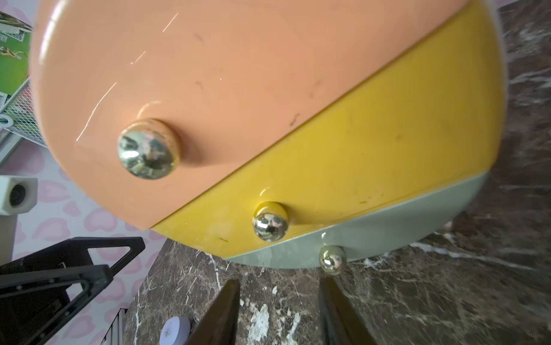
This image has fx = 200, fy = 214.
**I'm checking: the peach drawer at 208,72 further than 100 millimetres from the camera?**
no

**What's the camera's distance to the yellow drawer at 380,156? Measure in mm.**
66

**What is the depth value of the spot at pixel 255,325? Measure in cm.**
25.9

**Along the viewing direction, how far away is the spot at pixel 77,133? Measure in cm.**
7.3

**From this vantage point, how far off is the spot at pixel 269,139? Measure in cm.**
6.6

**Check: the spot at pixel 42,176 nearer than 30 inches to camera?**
yes

